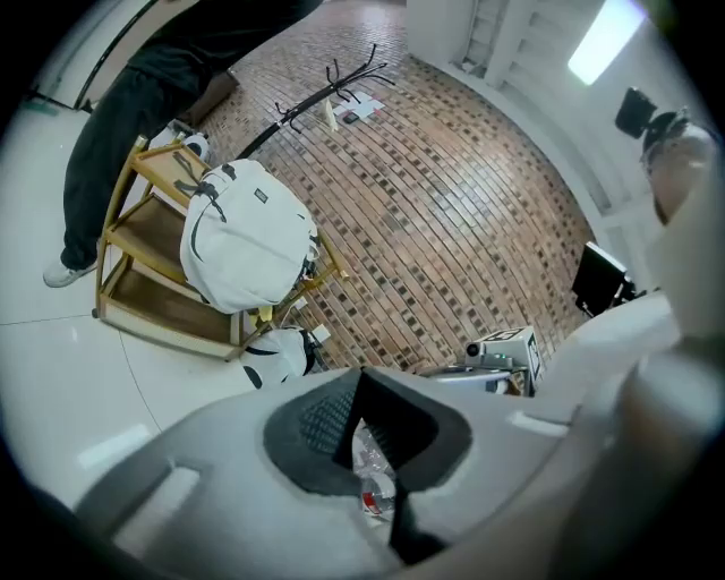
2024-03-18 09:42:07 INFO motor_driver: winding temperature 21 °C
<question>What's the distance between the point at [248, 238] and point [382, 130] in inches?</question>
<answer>45.2 in</answer>
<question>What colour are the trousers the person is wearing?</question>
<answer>Black</answer>
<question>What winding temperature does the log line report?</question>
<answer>21 °C</answer>
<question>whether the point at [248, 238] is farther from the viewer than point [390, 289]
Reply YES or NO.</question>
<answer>NO</answer>
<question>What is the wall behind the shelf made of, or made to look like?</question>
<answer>Brown brick</answer>
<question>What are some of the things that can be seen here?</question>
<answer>A bag, a wooden shelf, a coat rack and a person's leg</answer>
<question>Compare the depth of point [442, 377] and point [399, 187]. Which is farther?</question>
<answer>Point [399, 187]</answer>
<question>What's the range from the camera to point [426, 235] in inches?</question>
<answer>34.9 in</answer>
